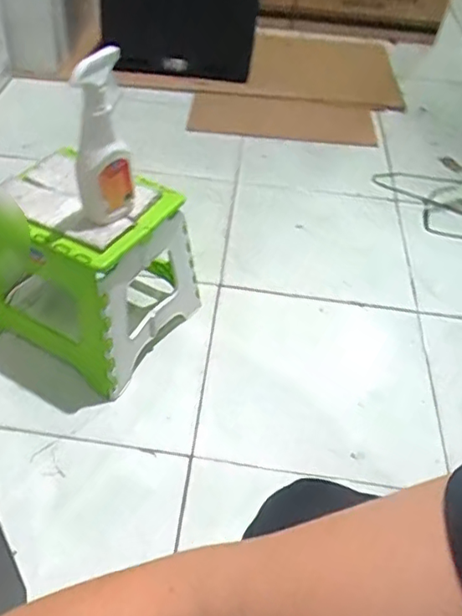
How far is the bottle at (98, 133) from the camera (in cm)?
81.6
